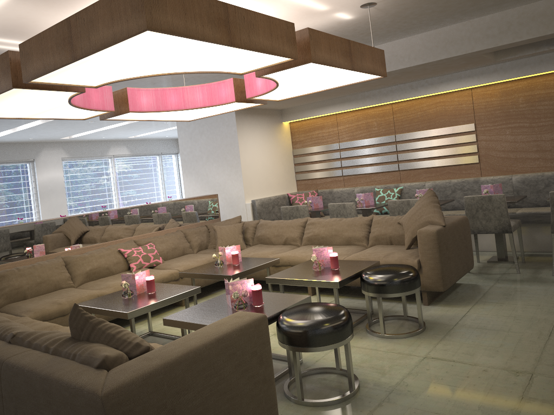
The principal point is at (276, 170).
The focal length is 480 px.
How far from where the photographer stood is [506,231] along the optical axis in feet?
14.9

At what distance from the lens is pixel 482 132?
599 cm

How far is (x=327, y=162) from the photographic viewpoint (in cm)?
738

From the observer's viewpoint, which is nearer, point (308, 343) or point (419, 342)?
point (308, 343)

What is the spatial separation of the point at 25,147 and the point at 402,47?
9.00 meters

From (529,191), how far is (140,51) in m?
4.87

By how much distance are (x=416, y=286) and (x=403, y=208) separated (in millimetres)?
1921

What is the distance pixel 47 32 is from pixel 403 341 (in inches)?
112

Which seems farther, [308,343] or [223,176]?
[223,176]

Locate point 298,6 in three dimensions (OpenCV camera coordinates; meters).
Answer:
(0.17, -1.30, 3.78)

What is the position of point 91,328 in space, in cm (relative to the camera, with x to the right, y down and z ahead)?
(-73, 62, 187)

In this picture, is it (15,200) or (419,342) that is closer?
(419,342)

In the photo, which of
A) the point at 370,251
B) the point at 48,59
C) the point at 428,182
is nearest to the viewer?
the point at 48,59

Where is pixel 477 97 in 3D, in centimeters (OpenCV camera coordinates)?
(252, -91, 600)

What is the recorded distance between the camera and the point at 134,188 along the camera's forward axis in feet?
43.1

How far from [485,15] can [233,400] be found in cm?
433

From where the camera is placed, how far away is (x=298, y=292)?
4.76 metres

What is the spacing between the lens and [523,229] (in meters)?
5.37

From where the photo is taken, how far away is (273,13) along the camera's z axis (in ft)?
12.7

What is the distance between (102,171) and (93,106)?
8.99 metres

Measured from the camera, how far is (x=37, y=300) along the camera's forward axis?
3910mm

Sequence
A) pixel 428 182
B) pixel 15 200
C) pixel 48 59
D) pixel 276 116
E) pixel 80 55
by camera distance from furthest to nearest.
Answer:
pixel 15 200 → pixel 276 116 → pixel 428 182 → pixel 48 59 → pixel 80 55

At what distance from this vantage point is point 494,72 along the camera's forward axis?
568 cm
